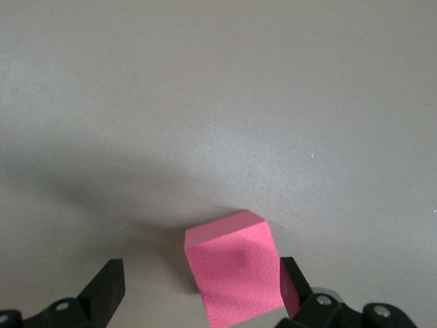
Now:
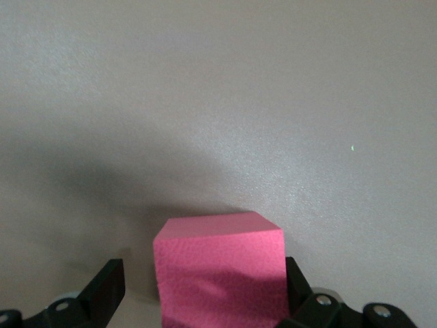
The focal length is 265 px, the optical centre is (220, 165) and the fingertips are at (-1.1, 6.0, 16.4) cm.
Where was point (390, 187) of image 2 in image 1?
[344, 181]
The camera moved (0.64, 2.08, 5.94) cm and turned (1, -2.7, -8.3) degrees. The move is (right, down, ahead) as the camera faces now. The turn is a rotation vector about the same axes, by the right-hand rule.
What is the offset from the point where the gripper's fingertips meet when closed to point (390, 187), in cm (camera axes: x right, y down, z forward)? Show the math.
Match in image 1: (344, 181)
Lens distortion: small
Corrected for the turn = (344, 181) rotated by (-1, 2.7, 8.3) degrees = (356, 205)
Shift in x = 356 - 390 = -34 px
Pixels from centre = 356 - 220 = 136 px
Depth = (focal length · move right - pixels from centre · move ahead) / shift = (265 · 0.64 - 136 · 5.94) / (-34) = (169.6 - 807.84) / (-34) = -638.24 / (-34) = 18.8 cm
Right of the camera = (x - centre x) · depth / focal length = (390 - 220) · 18.8 / 265 = 12.1 cm
Down from the camera = (y - centre y) · depth / focal length = (187 - 165) · 18.8 / 265 = 1.6 cm
From the fingertips = (right, down, depth) - fingertips = (12.1, 1.6, 18.8) - (-1.1, 6.0, 16.4) = (13.2, -4.4, 2.4) cm
Between the fingers? no
